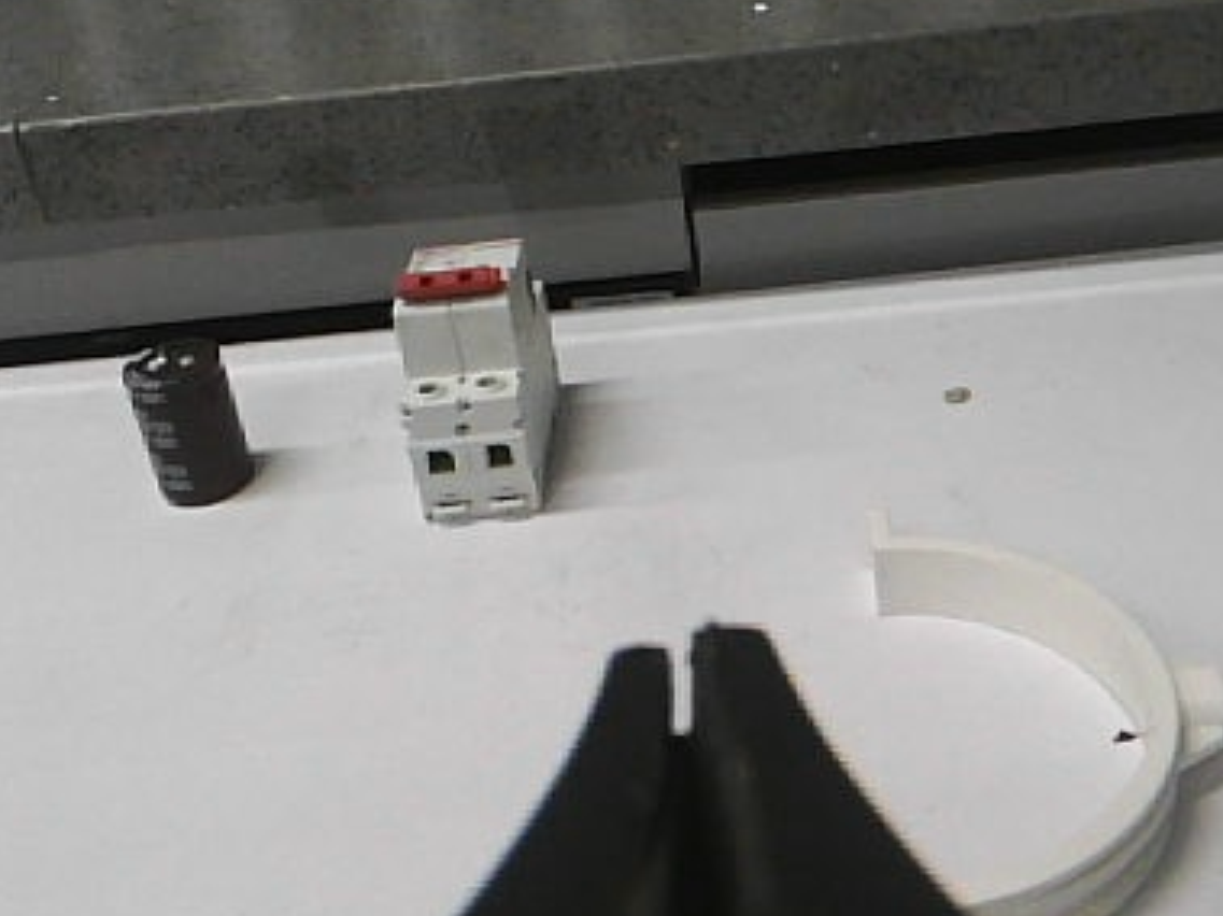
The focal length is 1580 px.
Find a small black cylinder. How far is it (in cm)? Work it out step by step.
Location: (179, 382)
Endpoints: (163, 343), (216, 502)
Size in pixels = sqrt((216 - 163)**2 + (502 - 343)**2) = 168 px
True size ~ 5.3 cm
Distance from the camera = focal length * true size / size in pixels = 1580 * 5.3 / 168 = 49.8 cm
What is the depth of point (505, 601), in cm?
44.4
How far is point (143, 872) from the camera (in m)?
0.369
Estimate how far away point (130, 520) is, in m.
0.505
